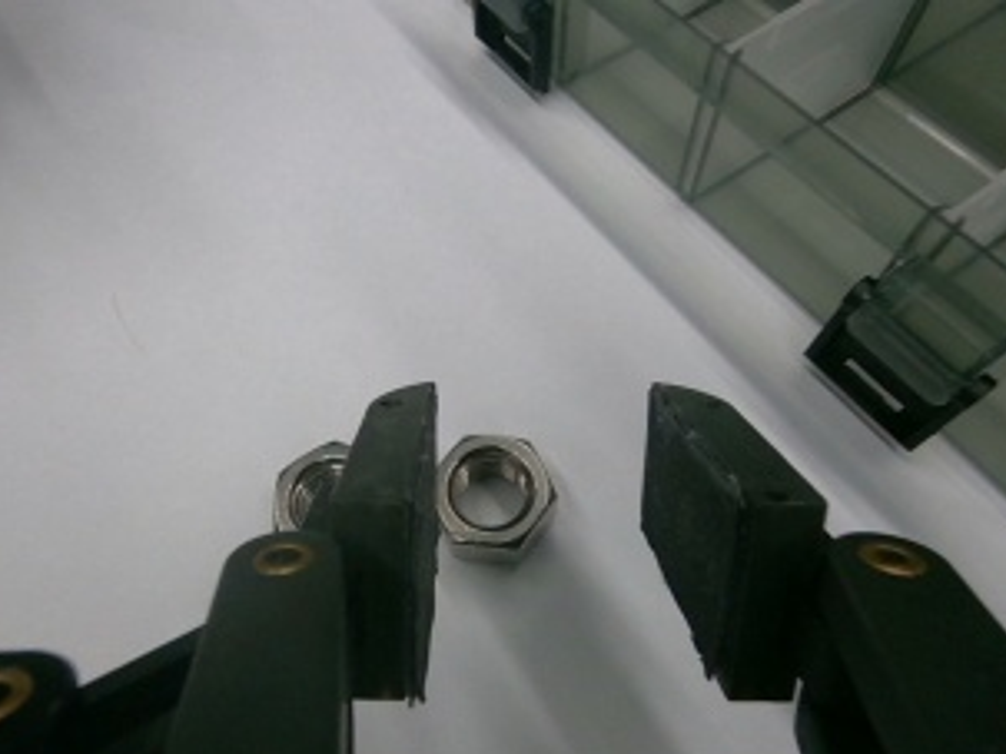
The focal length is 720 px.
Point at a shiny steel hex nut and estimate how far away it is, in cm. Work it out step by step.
Pixel: (307, 479)
Endpoints: (274, 518), (340, 443)
Span in pixels = √((340 - 274)² + (518 - 443)²) = 100 px
Physical span ≈ 1.6 cm
Depth = focal length × physical span / span in pixels = 720 × 1.6 / 100 = 11.5 cm
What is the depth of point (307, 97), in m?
0.191
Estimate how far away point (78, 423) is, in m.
0.152
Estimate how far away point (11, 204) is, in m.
0.180
